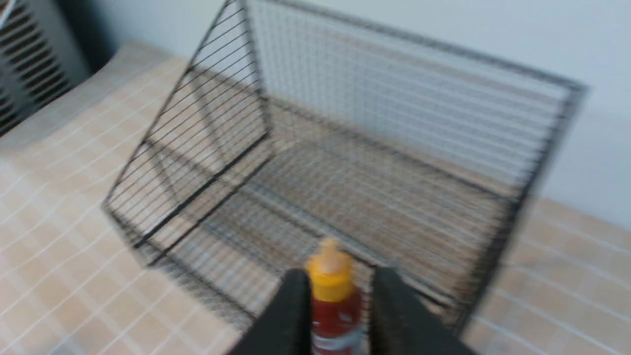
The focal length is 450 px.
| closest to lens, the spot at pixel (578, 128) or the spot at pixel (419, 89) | The spot at pixel (578, 128) |
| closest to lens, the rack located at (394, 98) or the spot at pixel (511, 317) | The spot at pixel (511, 317) |
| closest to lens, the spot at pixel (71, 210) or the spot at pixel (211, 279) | The spot at pixel (211, 279) |
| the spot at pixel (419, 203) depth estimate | 22.9 inches |
